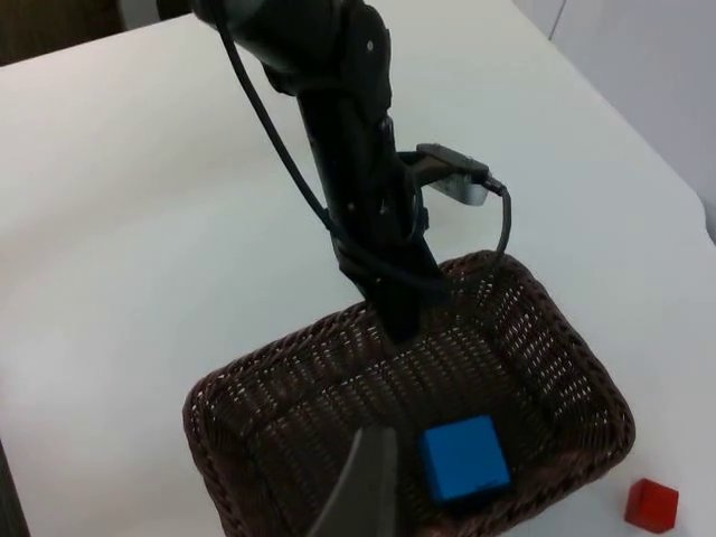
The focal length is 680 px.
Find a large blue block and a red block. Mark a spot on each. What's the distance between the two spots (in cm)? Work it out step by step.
Large blue block: at (465, 459), depth ≈ 48.7 cm
Red block: at (650, 503), depth ≈ 52.1 cm
Difference across the image ≈ 15.0 cm
Depth difference = 52.1 - 48.7 = 3.4 cm
Distance = √(difference across the image² + depth difference²) = √(15.0² + 3.4²) = 15.4 cm
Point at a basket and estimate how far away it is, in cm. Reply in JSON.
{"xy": [214, 395], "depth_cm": 49.8}
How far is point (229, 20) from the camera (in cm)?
33.4
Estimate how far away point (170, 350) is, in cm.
57.7
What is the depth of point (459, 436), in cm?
49.4
